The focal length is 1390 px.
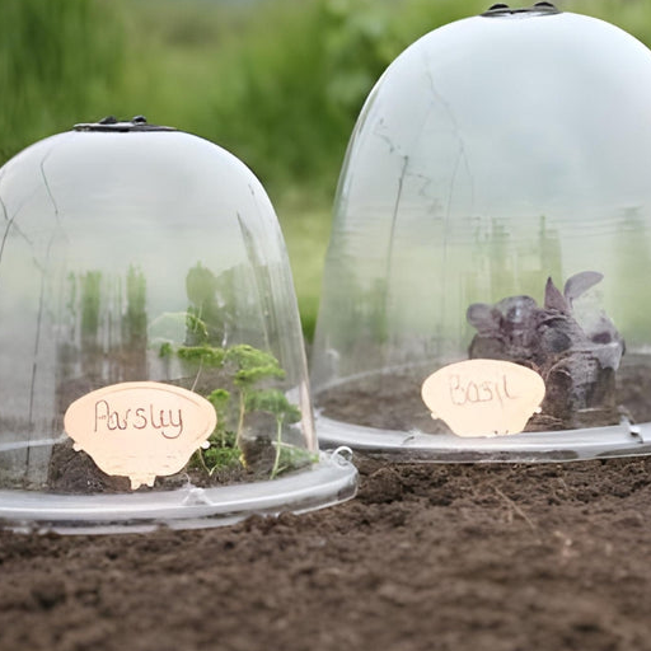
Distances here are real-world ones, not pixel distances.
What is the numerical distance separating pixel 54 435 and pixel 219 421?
0.92ft

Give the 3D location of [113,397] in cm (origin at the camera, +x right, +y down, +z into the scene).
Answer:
(-35, 12, 229)

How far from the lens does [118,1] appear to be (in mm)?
6184

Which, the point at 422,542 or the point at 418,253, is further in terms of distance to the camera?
the point at 418,253

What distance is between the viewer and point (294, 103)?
6.69m

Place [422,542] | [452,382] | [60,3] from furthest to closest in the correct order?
1. [60,3]
2. [452,382]
3. [422,542]

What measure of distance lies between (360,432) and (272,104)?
4117mm

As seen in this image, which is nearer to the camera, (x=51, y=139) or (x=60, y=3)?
(x=51, y=139)

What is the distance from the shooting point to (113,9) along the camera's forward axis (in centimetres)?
617

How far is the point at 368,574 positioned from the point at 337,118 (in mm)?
4826

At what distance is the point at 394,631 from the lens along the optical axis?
5.85ft

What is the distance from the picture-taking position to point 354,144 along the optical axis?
9.73ft

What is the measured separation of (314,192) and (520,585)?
4.70 metres

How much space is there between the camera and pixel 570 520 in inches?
89.4

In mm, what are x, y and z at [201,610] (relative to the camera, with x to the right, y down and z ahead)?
(-164, 377, 1853)

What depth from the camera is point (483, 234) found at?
2718 mm

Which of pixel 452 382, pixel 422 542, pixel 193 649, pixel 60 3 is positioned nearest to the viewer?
pixel 193 649

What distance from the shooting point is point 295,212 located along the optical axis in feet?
20.2

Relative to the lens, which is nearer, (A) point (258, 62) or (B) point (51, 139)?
(B) point (51, 139)

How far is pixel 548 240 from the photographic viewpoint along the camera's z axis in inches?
106

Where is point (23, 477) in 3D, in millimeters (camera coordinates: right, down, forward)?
(-504, 254, 2334)

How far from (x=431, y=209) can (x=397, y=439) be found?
46 cm

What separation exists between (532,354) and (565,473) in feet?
0.80
